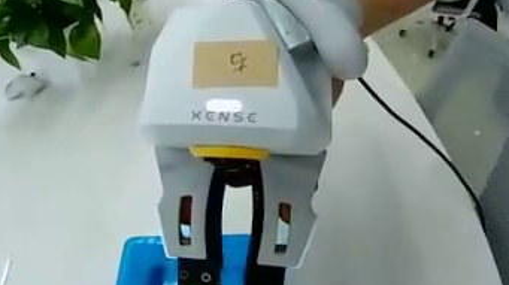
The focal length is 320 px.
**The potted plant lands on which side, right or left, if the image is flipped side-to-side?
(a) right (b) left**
a

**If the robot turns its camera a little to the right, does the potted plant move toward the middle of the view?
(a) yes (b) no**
b

